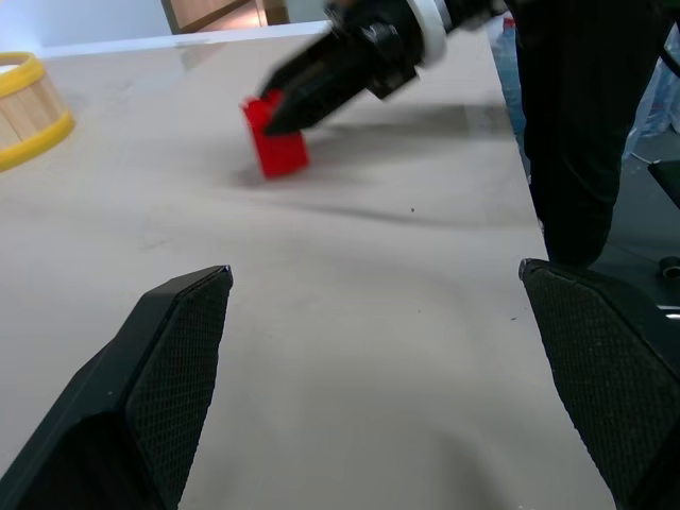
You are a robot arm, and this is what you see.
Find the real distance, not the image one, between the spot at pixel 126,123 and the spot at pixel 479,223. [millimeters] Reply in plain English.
Straight line: 350 millimeters.
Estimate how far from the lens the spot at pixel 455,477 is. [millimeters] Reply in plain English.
It's 123 millimeters away.
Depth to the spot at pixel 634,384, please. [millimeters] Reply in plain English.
Its depth is about 64 millimeters.
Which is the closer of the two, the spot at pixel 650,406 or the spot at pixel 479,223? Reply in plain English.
The spot at pixel 650,406, I think.
